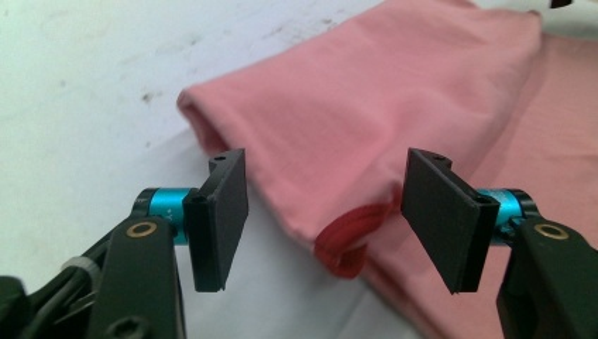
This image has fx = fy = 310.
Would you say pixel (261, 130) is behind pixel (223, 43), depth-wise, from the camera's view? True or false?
false

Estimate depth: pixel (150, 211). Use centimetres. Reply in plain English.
Somewhere near 7.9 cm.

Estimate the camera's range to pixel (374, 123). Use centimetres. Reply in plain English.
The depth is 17.7 cm.

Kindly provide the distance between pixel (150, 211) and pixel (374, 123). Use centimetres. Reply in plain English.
Approximately 13.3 cm.

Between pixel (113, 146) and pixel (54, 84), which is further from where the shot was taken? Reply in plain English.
Pixel (54, 84) lies farther out.

